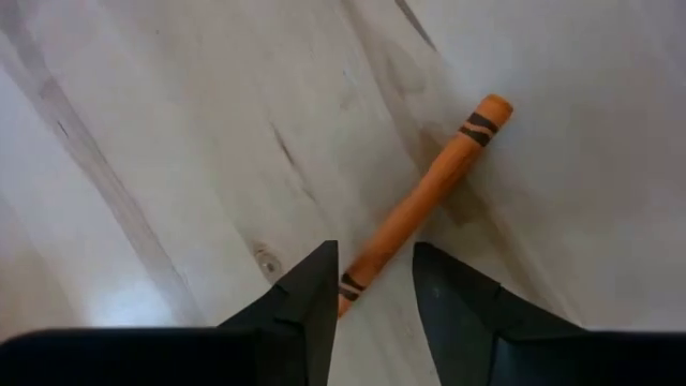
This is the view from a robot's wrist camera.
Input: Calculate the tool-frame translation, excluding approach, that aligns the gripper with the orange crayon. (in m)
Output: 0.012 to the right / 0.020 up
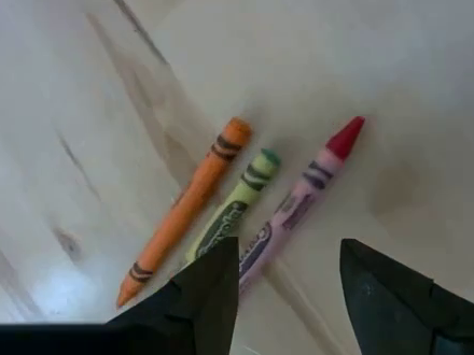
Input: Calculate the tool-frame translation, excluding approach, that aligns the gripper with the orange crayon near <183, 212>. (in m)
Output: 0.037 to the left / 0.006 up
